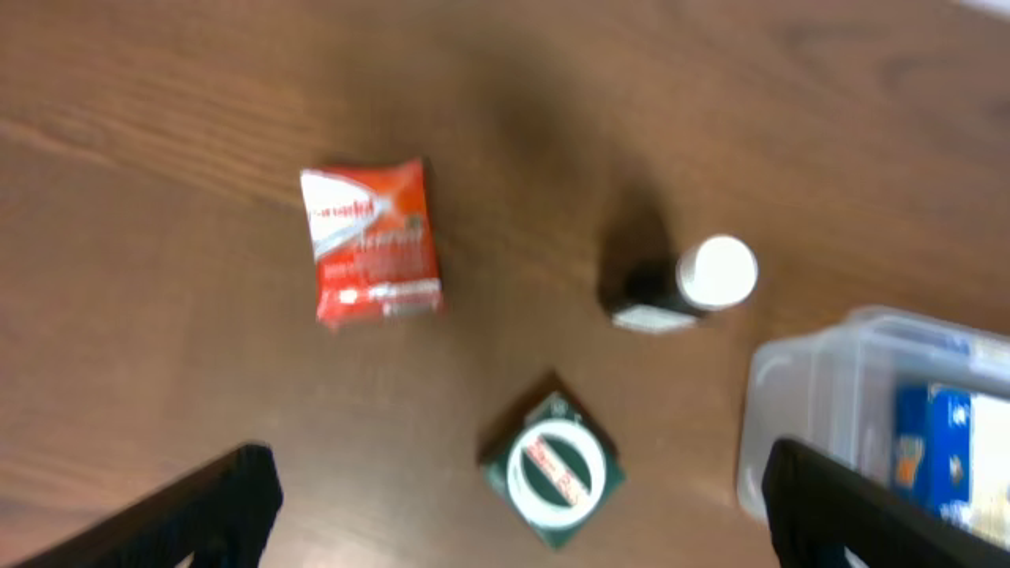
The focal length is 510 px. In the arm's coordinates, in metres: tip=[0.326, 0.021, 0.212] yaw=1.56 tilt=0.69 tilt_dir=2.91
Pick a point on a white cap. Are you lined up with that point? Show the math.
White cap: at (717, 267)
Spot straight below the gripper: (441, 416)
Gap right in the picture ≈ 0.118 m
Gap up in the picture ≈ 0.071 m
Picture right, in the arm's axes = (cos(yaw), sin(yaw)) = (cos(1.56), sin(1.56)) = (0.011, 1.000)
Picture up, in the arm's axes = (-sin(yaw), cos(yaw)) = (-1.000, 0.011)
Move = gap right × picture right + gap up × picture up = 0.118 × (0.011, 1.000) + 0.071 × (-1.000, 0.011) = (-0.070, 0.119) m
Target = tip + move = (0.326, 0.021) + (-0.070, 0.119) = (0.256, 0.140) m
Distance to move = √((-0.070)² + 0.119²) = 0.138 m
Lined up (within 0.02 m)? 0.138 ≥ 0.02, so no
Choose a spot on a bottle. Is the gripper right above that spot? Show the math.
Bottle: at (682, 289)
Spot straight below the gripper: (441, 416)
Gap right in the picture ≈ 0.110 m
Gap up in the picture ≈ 0.064 m
Picture right, in the arm's axes = (cos(yaw), sin(yaw)) = (cos(1.56), sin(1.56)) = (0.011, 1.000)
Picture up, in the arm's axes = (-sin(yaw), cos(yaw)) = (-1.000, 0.011)
Move = gap right × picture right + gap up × picture up = 0.110 × (0.011, 1.000) + 0.064 × (-1.000, 0.011) = (-0.063, 0.111) m
Target = tip + move = (0.326, 0.021) + (-0.063, 0.111) = (0.263, 0.132) m
Distance to move = √((-0.063)² + 0.111²) = 0.128 m
Lined up (within 0.02 m)? 0.128 ≥ 0.02, so no
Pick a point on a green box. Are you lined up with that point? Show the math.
Green box: at (556, 474)
Spot straight below the gripper: (441, 416)
Gap right in the picture ≈ 0.064 m
Gap up in the picture ≈ -0.030 m
Picture right, in the arm's axes = (cos(yaw), sin(yaw)) = (cos(1.56), sin(1.56)) = (0.011, 1.000)
Picture up, in the arm's axes = (-sin(yaw), cos(yaw)) = (-1.000, 0.011)
Move = gap right × picture right + gap up × picture up = 0.064 × (0.011, 1.000) + (-0.030) × (-1.000, 0.011) = (0.031, 0.064) m
Target = tip + move = (0.326, 0.021) + (0.031, 0.064) = (0.357, 0.085) m
Distance to move = √(0.031² + 0.064²) = 0.071 m
Lined up (within 0.02 m)? 0.071 ≥ 0.02, so no
